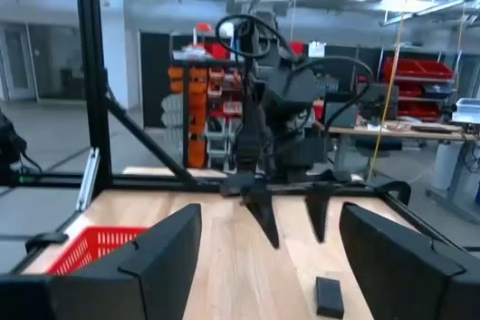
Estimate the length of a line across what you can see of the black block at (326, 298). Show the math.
Actual size ~ 3.5 cm
Endpoints: (316, 298), (341, 298)
Size in the image = 341 - 316 = 25 px
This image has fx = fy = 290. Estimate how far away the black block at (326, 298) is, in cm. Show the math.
Depth = focal length * actual size / size in the image = 290 * 3.5 / 25 = 40.6 cm
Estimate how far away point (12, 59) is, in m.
4.700
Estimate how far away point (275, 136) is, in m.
0.380
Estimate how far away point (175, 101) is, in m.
2.671
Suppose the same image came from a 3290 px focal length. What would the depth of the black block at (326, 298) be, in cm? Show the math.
Depth = focal length * actual size / size in the image = 3290 * 3.5 / 25 = 460.6 cm
